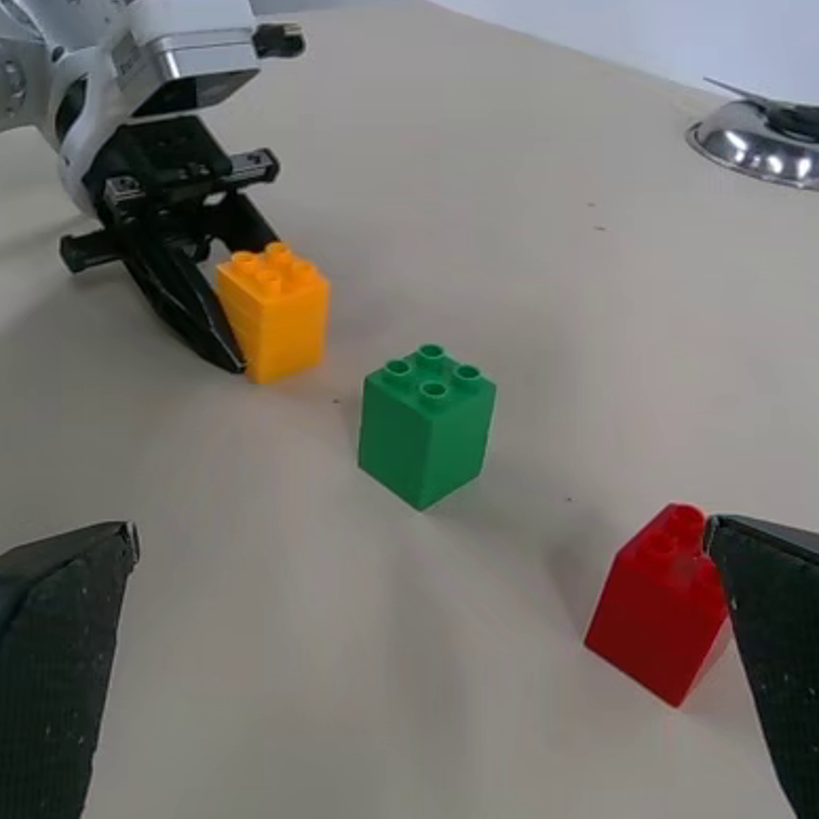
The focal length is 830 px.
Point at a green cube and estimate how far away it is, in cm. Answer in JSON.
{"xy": [425, 402], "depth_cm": 25.2}
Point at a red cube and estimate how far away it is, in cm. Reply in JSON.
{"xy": [659, 627], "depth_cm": 21.2}
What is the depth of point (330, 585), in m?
0.25
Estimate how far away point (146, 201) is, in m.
0.32
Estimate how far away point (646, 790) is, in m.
0.20
